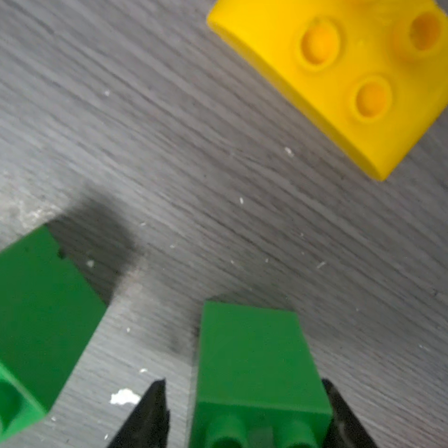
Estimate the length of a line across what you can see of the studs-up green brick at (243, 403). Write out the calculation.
True span ~ 3.0 cm
Edge pixels: (195, 398), (331, 414)
Apparent span = sqrt((331 - 195)**2 + (414 - 398)**2) = 137 px
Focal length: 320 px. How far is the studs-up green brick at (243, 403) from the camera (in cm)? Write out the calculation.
Depth = focal length * true span / apparent span = 320 * 3.0 / 137 = 7.0 cm
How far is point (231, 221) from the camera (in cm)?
9.6
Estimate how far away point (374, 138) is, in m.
0.073
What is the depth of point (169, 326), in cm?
10.5
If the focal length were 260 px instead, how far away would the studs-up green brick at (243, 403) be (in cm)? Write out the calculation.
Depth = focal length * true span / apparent span = 260 * 3.0 / 137 = 5.7 cm
